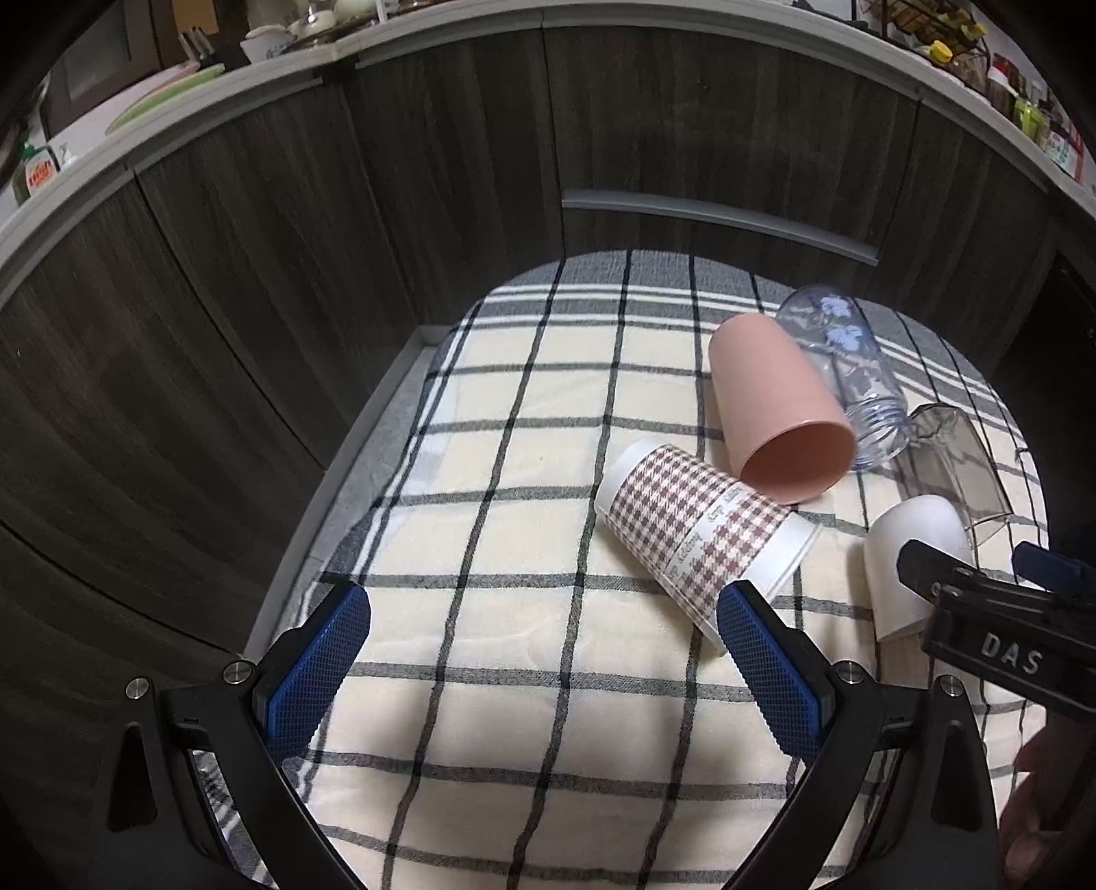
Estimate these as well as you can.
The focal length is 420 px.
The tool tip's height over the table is 8 cm.
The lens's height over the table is 21 cm.
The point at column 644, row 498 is 5 cm above the table.
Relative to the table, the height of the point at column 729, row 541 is 6 cm.
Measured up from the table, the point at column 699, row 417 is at 0 cm.
